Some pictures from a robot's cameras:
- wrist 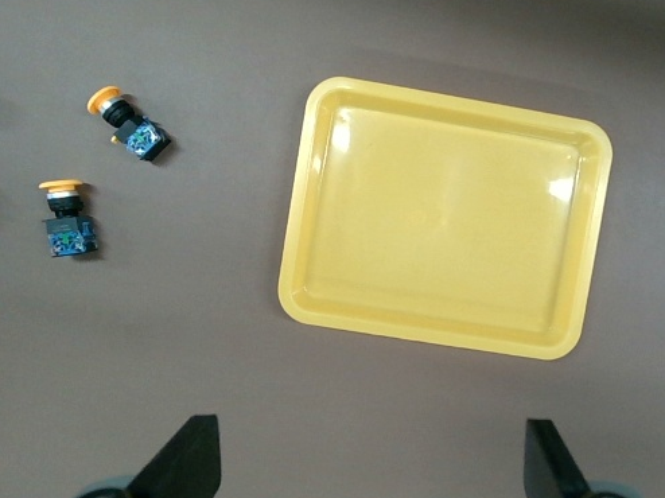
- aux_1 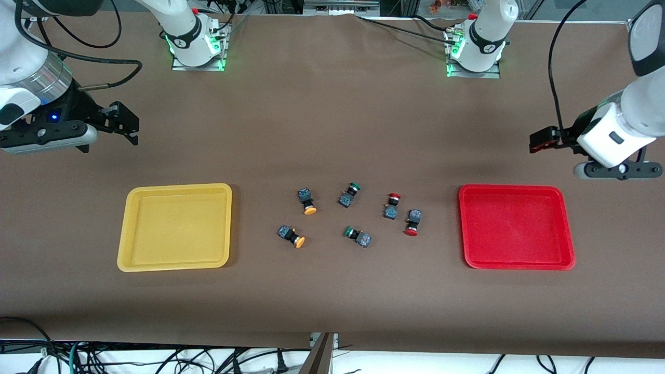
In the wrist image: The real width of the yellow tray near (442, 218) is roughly 33.8 cm.
